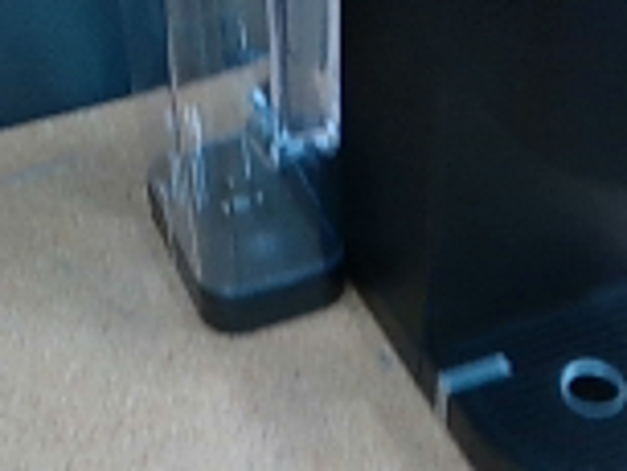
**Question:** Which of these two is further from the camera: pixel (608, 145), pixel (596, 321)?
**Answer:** Pixel (596, 321)

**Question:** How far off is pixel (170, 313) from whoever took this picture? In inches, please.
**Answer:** About 24.8 inches

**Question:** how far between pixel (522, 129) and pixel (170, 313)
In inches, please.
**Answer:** About 10.6 inches

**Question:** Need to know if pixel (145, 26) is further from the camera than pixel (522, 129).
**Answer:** Yes

